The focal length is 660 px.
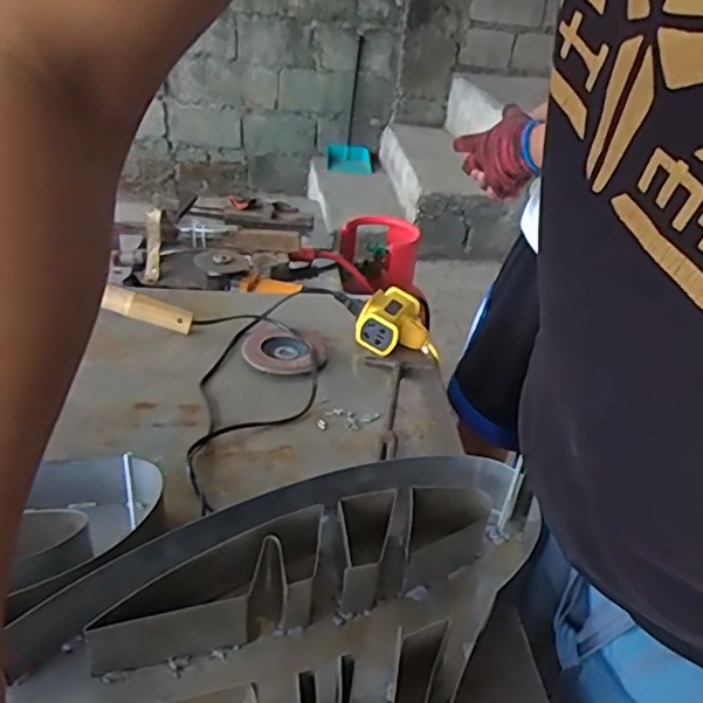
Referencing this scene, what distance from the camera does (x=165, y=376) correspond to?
711mm

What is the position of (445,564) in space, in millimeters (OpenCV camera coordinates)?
(74, 168, 520)

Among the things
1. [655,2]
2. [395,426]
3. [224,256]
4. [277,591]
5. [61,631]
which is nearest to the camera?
[655,2]

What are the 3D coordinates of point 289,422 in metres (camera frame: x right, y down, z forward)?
(-0.062, 0.071, 0.661)

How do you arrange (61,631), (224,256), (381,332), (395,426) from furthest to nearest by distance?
1. (224,256)
2. (381,332)
3. (395,426)
4. (61,631)

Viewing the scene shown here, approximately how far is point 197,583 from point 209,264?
2.554 feet

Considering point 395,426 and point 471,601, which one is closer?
point 471,601

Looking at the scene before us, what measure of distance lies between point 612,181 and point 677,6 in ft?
0.15

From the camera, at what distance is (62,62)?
0.23 metres

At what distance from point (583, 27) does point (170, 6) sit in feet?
0.46

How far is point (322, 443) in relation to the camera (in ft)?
2.08

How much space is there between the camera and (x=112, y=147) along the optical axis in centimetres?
26.7

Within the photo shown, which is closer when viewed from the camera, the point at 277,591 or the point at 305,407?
the point at 277,591

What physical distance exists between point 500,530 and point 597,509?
32.1cm

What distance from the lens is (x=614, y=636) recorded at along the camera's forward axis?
43.1 centimetres

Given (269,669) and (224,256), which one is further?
(224,256)

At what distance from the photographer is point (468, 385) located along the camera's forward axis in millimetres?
1091

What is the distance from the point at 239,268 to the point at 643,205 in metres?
1.05

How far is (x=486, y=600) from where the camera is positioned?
509mm

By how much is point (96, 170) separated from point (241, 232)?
105.0 cm

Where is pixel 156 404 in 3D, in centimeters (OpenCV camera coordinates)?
(-19.8, 5.3, 67.1)

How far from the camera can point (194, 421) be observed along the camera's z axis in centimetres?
65.6

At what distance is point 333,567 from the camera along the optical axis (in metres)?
0.51
